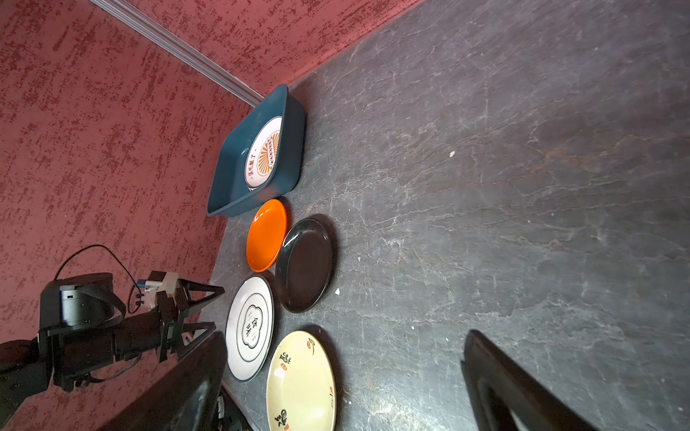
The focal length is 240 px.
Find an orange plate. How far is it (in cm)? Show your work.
Pixel: (269, 225)
Opposite edges: (252, 270), (279, 201)
Span in pixels = sqrt((279 - 252)^2 + (270 - 201)^2) = 74 px
True span ≈ 15.2 cm
Depth = focal length * true span / span in pixels = 240 * 15.2 / 74 = 49.3 cm
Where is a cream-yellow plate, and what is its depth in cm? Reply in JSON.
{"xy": [300, 385], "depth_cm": 36.5}
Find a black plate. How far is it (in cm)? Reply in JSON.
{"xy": [305, 255], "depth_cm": 43.3}
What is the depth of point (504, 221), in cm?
24.5
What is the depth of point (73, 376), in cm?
32.2
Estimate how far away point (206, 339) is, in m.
0.090
